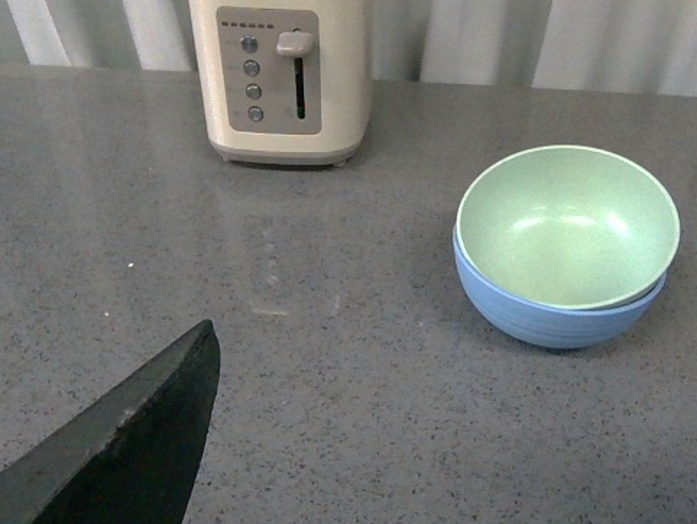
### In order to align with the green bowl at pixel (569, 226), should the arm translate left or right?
right

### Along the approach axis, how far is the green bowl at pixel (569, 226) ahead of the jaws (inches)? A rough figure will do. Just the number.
11

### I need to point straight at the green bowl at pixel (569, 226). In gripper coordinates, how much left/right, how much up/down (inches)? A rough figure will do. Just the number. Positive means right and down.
[4, 6]

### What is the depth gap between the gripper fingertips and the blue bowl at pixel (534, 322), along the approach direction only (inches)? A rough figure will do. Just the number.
7

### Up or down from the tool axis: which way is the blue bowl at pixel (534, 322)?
down

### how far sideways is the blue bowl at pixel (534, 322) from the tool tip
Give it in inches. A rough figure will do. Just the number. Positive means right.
3

